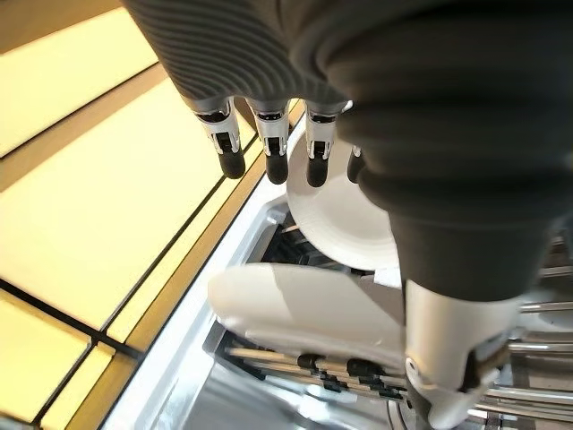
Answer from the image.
Depth reading at point (x=227, y=82)? Report lengths in mm. Digits only.
88
Depth reading at point (x=356, y=341)? Report lengths in mm. Digits only.
149
Depth reading at point (x=406, y=256)? Report lengths in mm. Digits only.
72
